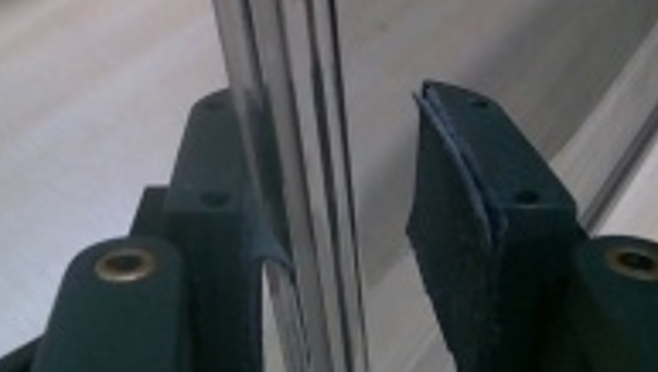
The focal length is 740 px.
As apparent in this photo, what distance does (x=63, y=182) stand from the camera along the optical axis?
0.18m

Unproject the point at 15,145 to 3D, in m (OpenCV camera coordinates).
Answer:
(-0.081, -0.010, 0.185)

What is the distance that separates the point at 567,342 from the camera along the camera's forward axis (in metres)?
0.08

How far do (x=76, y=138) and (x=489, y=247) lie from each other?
0.14 metres

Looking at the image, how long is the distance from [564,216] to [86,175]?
0.14 metres

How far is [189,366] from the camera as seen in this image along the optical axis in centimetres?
6.5

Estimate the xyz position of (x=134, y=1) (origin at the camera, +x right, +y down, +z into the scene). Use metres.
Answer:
(-0.060, -0.057, 0.220)

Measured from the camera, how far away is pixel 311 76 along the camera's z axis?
0.251 ft

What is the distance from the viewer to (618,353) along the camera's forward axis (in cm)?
6.5

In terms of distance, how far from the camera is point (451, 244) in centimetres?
9.1

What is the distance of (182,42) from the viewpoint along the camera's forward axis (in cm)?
21.9

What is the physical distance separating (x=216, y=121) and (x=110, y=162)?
4.16 inches

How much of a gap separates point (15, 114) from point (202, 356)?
135mm

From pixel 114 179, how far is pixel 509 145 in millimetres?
126

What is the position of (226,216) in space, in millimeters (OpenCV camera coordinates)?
(-11, 3, 77)

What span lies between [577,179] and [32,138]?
6.46 inches

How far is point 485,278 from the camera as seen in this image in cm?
8.0

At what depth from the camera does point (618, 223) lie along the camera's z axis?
0.24 m
